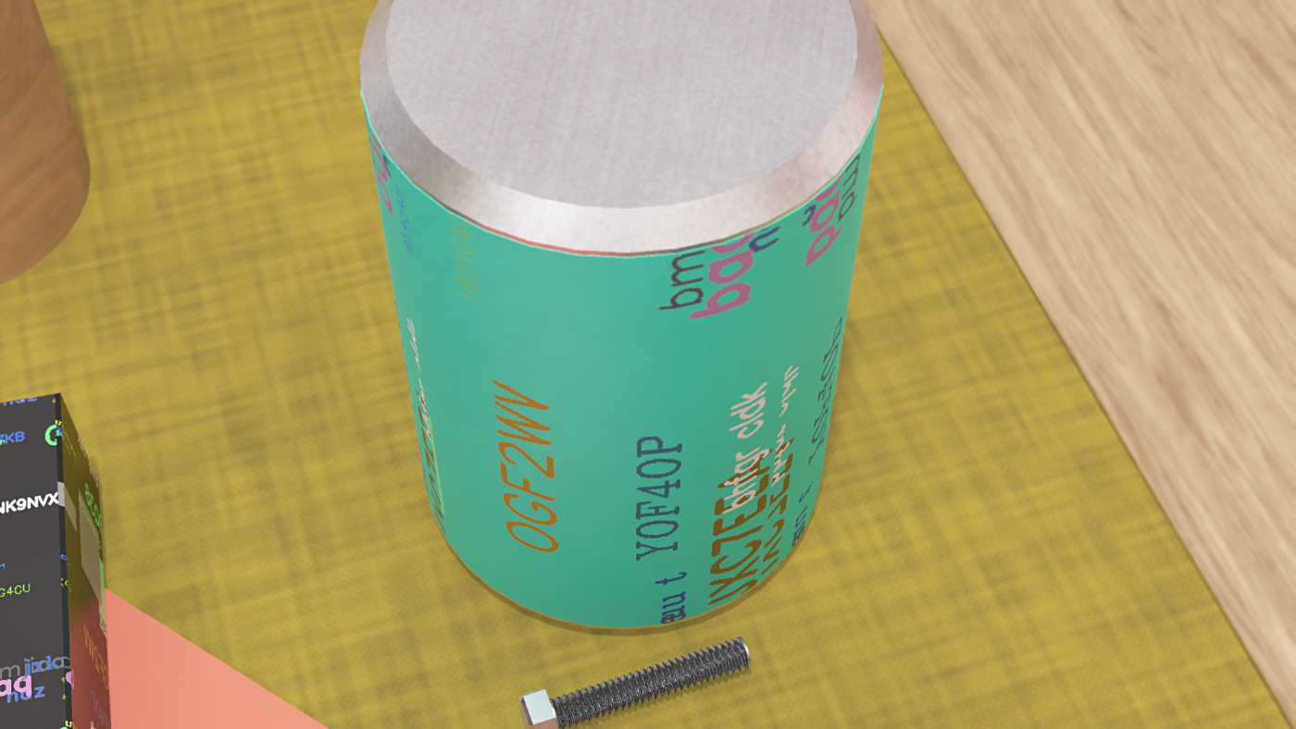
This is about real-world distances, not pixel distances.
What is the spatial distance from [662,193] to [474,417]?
0.06m

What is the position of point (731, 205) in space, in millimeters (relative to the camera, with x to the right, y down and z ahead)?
(11, -21, 237)

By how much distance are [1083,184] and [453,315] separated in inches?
40.51

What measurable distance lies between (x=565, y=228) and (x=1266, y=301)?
3.352 ft

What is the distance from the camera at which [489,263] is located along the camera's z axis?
244mm

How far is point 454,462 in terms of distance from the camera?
0.30 m

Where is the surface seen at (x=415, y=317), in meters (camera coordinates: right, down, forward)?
(-0.035, -0.007, 0.273)

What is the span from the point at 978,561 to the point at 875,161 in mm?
100

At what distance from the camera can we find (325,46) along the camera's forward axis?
16.11 inches

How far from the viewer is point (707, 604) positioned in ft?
1.04

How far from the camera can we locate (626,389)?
0.851 ft

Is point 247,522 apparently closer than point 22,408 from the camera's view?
No

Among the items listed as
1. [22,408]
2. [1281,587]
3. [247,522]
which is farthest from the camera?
[1281,587]

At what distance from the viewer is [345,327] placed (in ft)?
1.19

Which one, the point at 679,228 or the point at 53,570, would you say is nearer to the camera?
the point at 679,228

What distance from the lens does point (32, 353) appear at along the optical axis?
0.36m

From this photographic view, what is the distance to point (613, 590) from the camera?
306mm

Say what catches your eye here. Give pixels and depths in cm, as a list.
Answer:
- can (621, 281): 24.0 cm
